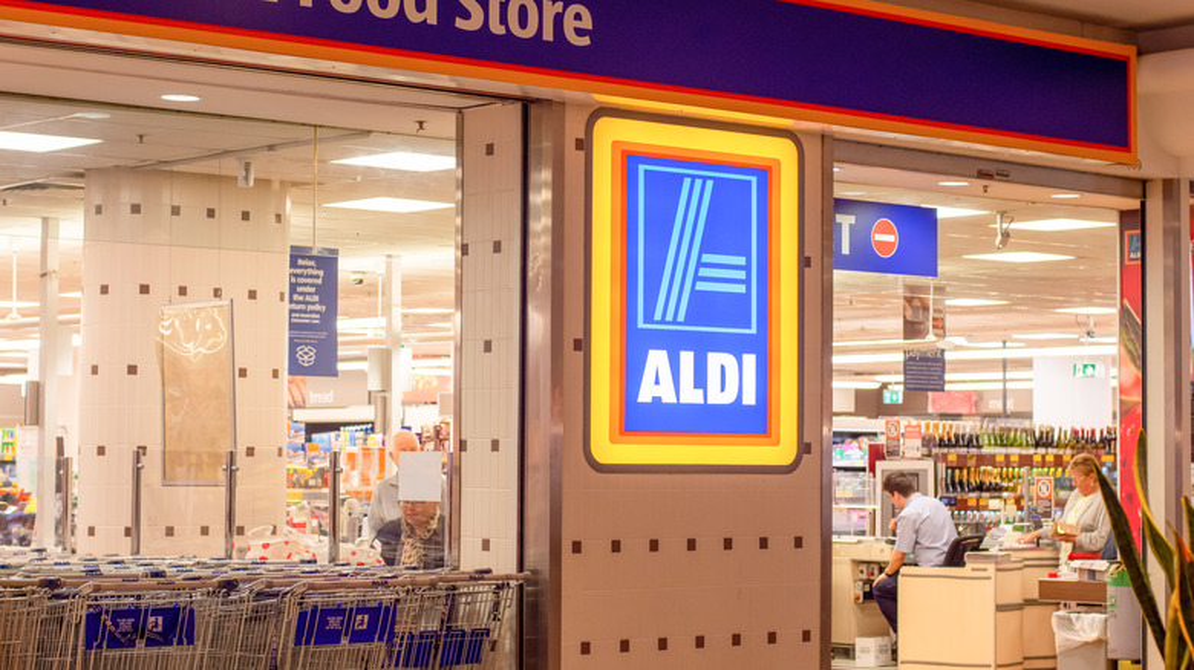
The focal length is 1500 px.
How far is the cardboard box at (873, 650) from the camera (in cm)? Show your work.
Opposite edges: (854, 652), (891, 652)
Real span ~ 31.1 cm
Span in the image = 891 - 854 = 37 px
Depth = focal length * real span / span in the image = 1500 * 31.1 / 37 = 1260.8 cm
